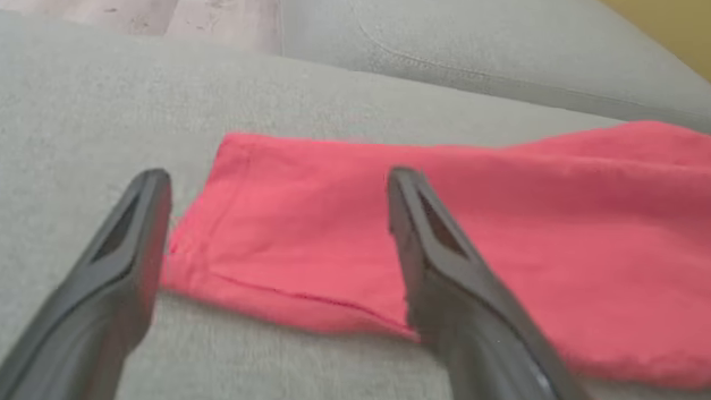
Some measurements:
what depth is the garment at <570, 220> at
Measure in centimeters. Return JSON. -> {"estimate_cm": 31.8}
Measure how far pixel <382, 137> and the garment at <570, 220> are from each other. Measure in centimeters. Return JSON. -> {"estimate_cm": 11.6}
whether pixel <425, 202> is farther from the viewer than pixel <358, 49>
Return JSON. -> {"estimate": false}
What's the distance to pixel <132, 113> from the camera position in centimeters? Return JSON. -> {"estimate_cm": 30.4}
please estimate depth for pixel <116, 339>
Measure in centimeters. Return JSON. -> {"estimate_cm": 7.3}
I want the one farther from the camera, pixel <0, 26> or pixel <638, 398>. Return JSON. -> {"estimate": "pixel <0, 26>"}
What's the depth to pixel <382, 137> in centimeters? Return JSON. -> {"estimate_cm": 35.7}
